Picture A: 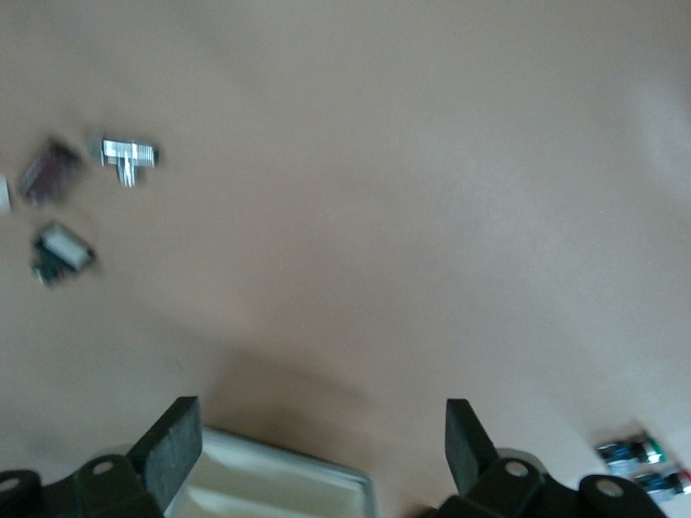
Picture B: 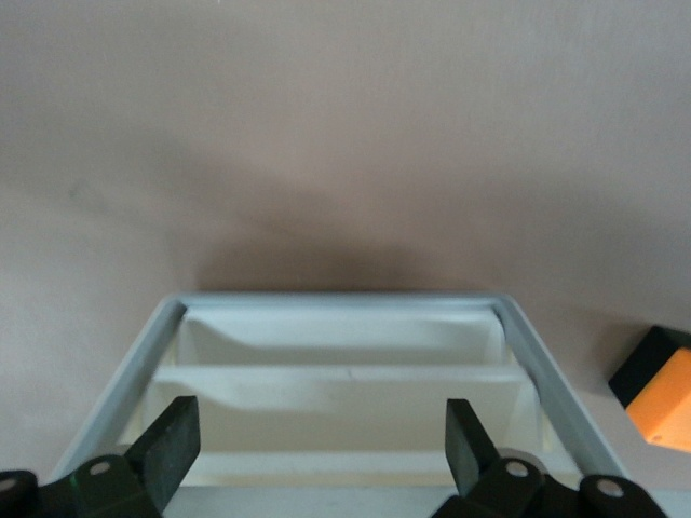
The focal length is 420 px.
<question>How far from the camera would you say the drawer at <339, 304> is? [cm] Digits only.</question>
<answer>33.7</answer>
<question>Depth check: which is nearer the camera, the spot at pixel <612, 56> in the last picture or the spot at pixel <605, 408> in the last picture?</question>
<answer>spot at pixel <612, 56> in the last picture</answer>
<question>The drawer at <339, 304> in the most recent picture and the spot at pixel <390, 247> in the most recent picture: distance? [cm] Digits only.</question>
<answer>6.1</answer>
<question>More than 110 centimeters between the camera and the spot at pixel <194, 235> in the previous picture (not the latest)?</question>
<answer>No</answer>
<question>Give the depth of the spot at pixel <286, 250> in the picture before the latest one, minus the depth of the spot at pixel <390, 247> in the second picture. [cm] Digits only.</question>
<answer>12.7</answer>
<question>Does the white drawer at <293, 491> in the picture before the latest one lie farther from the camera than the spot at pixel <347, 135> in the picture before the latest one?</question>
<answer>Yes</answer>
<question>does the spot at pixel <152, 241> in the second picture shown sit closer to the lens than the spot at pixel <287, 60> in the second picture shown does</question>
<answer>No</answer>
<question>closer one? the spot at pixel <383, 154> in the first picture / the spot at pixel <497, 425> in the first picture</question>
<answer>spot at pixel <383, 154> in the first picture</answer>
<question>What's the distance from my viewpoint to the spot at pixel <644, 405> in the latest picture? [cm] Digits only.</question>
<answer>35.2</answer>
